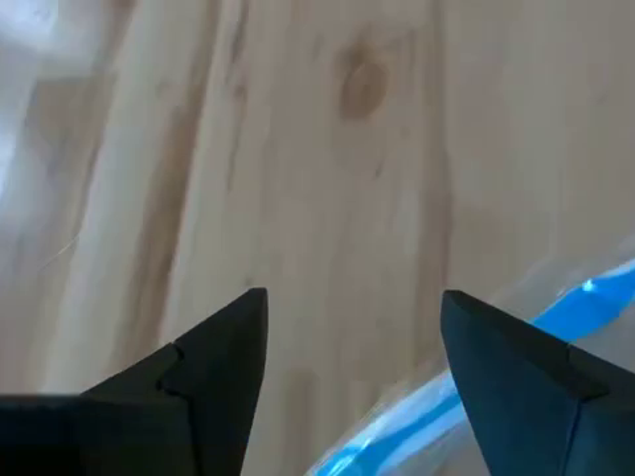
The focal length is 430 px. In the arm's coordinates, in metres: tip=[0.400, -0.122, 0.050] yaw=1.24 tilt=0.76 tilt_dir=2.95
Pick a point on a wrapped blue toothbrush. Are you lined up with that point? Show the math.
Wrapped blue toothbrush: at (610, 283)
Spot straight below the gripper: (359, 339)
Gap right in the picture ≈ 0.070 m
Gap up in the picture ≈ 0.009 m
Picture right, in the arm's axes = (cos(yaw), sin(yaw)) = (cos(1.24), sin(1.24)) = (0.325, 0.946)
Picture up, in the arm's axes = (-sin(yaw), cos(yaw)) = (-0.946, 0.325)
Move = gap right · picture right + gap up · picture up = 0.070 · (0.325, 0.946) + 0.009 · (-0.946, 0.325) = (0.014, 0.069) m
Target = tip + move = (0.400, -0.122) + (0.014, 0.069) = (0.414, -0.053) m
Length of the move = √(0.014² + 0.069²) = 0.070 m
Lined up (within 0.02 m)? 0.070 ≥ 0.02, so no
